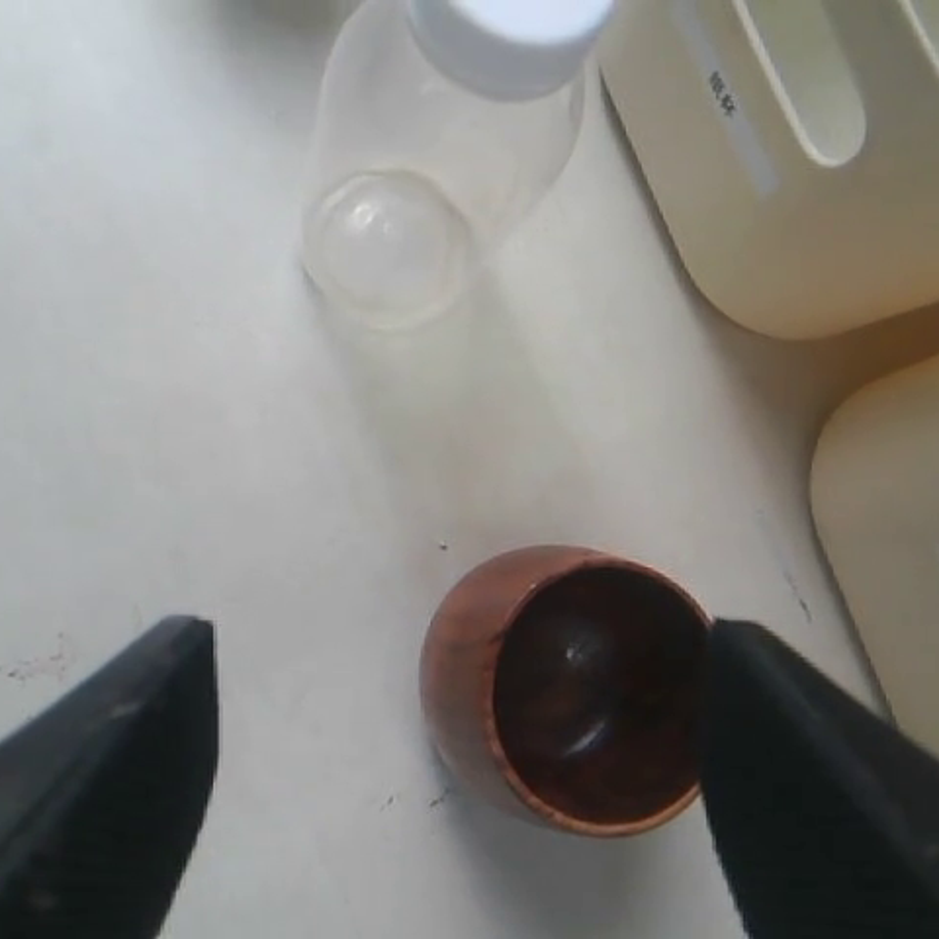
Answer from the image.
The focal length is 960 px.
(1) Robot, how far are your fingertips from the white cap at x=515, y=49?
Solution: Distance is 11.7 cm.
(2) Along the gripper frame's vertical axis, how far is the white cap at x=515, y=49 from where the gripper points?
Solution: Go 7.5 cm up.
